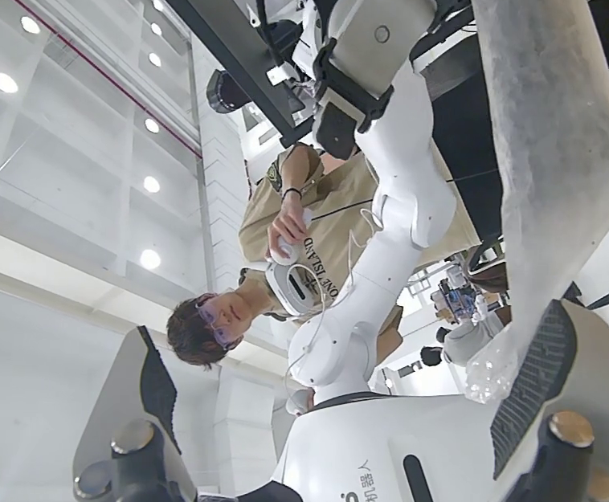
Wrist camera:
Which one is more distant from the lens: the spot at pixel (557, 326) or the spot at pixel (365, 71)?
spot at pixel (365, 71)
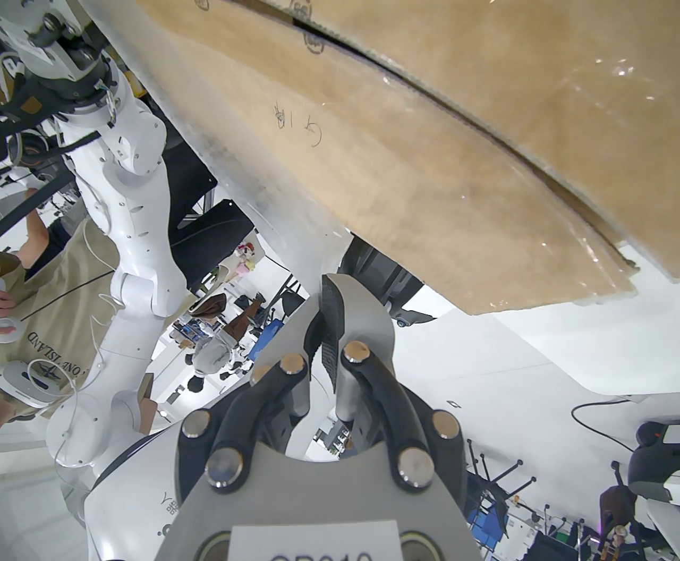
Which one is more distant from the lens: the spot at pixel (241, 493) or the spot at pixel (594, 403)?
spot at pixel (594, 403)
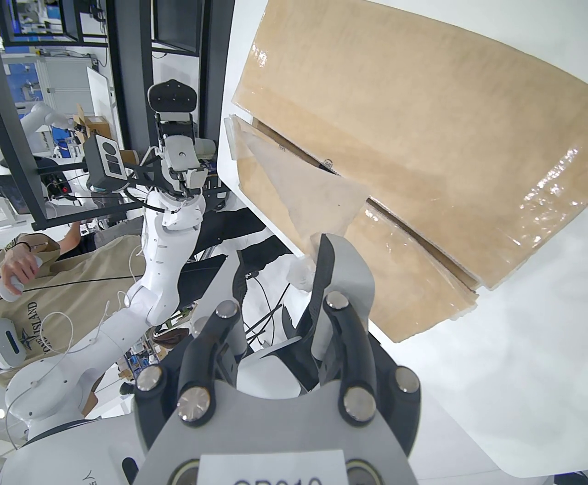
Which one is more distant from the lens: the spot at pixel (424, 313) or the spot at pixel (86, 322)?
spot at pixel (86, 322)
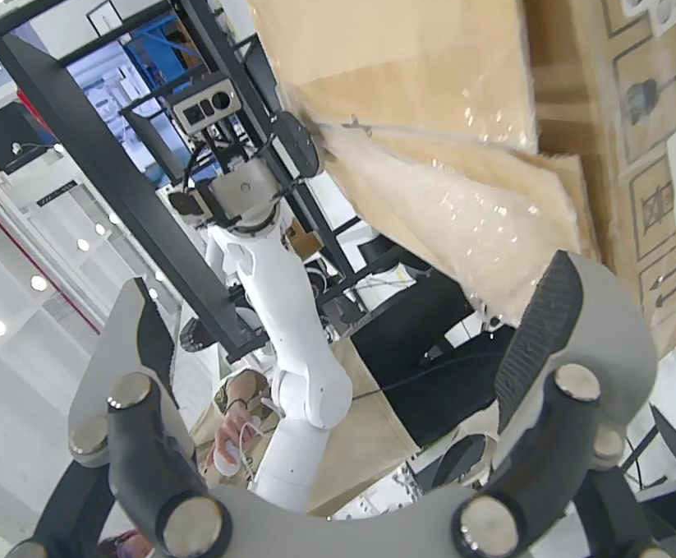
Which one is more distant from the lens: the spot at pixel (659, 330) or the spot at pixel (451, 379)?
spot at pixel (451, 379)
